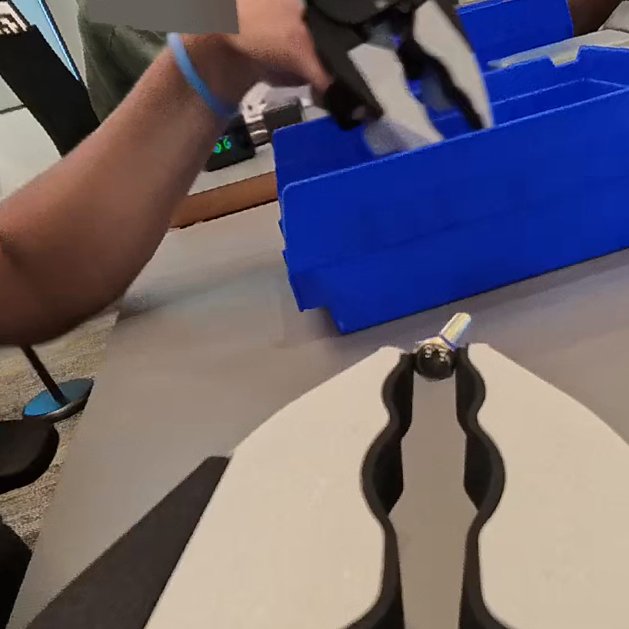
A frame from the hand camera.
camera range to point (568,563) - 6.9 centimeters.
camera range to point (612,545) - 7.0 centimeters.
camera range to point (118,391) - 43.9 centimeters.
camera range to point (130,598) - 7.4 centimeters.
